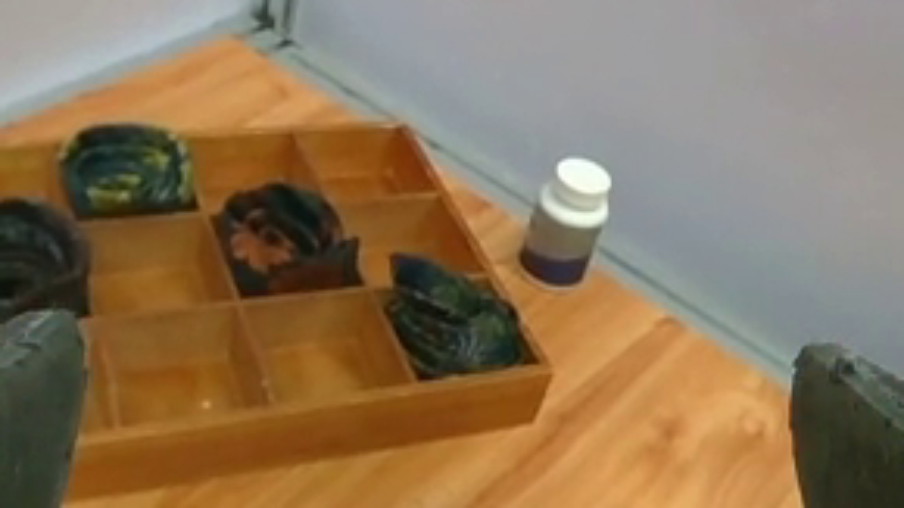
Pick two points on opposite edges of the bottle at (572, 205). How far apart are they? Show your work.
Physical span ~ 9.5 cm
Edge pixels: (544, 283), (590, 160)
Span in pixels = sqrt((590 - 544)**2 + (283 - 160)**2) = 131 px
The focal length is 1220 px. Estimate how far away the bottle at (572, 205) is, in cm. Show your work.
Distance from the camera = focal length * physical span / span in pixels = 1220 * 9.5 / 131 = 88.5 cm
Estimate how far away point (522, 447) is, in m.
0.75
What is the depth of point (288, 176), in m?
0.88
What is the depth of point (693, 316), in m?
0.93
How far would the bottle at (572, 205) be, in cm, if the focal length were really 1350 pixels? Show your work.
Distance from the camera = focal length * physical span / span in pixels = 1350 * 9.5 / 131 = 97.9 cm
